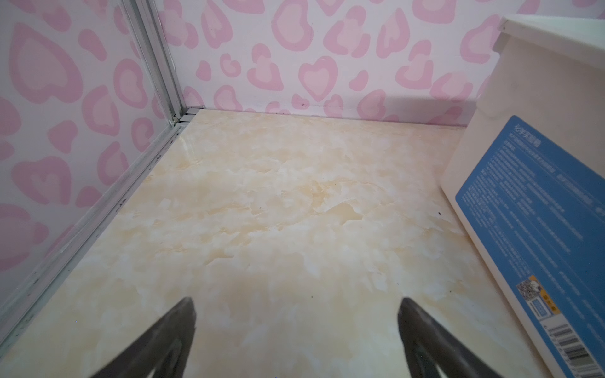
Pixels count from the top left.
| the spot at [278, 29] depth estimate (cm) | 36 |
| the spot at [109, 194] depth estimate (cm) | 32 |
| the spot at [297, 342] depth estimate (cm) | 17 |
| the spot at [469, 356] depth estimate (cm) | 6 |
| the spot at [411, 257] depth estimate (cm) | 22 |
| the spot at [369, 93] depth estimate (cm) | 41 |
| depth reading for the spot at [187, 352] (cm) | 9 |
| real distance the spot at [411, 257] to the spot at [187, 352] (cm) | 21 |
